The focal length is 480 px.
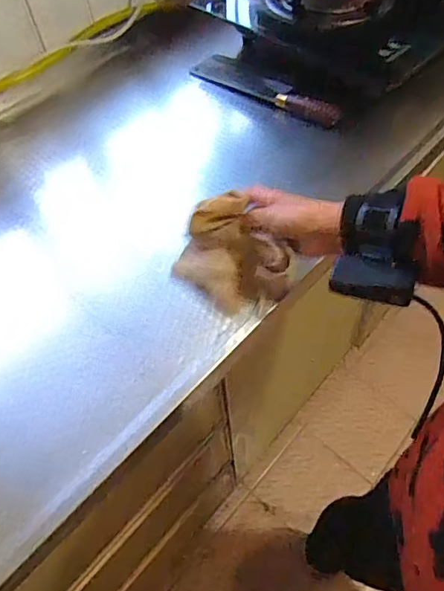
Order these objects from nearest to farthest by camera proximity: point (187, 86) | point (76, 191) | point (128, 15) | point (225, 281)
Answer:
point (225, 281), point (128, 15), point (187, 86), point (76, 191)

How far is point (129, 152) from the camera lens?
1.150m

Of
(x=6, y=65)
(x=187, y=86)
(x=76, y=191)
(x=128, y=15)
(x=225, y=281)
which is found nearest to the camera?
(x=225, y=281)

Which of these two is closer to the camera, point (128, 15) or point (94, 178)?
point (128, 15)

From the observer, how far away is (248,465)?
1155 mm

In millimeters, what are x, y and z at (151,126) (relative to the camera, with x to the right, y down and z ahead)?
(-166, -399, 1110)

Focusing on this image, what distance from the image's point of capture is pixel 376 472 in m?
1.160

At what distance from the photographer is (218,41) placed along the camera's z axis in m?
0.928

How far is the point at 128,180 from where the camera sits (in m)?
1.191

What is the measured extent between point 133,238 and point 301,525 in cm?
78.4

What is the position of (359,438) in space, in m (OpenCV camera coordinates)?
(0.332, 0.343, 1.191)

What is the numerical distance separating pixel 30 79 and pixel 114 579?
864 mm

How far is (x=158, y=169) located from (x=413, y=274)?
35.16 inches

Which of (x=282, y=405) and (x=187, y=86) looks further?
(x=282, y=405)

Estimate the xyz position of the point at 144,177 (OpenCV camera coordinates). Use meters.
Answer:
(-0.194, -0.298, 1.198)

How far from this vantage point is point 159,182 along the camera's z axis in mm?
1210

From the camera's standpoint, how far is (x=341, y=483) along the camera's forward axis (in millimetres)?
1145

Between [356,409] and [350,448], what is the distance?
0.091m

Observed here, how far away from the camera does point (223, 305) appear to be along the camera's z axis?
543 millimetres

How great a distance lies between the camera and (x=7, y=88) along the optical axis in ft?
2.484

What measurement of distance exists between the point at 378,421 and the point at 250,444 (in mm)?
318

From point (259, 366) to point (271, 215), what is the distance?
76.1 centimetres

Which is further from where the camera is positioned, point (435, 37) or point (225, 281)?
point (435, 37)
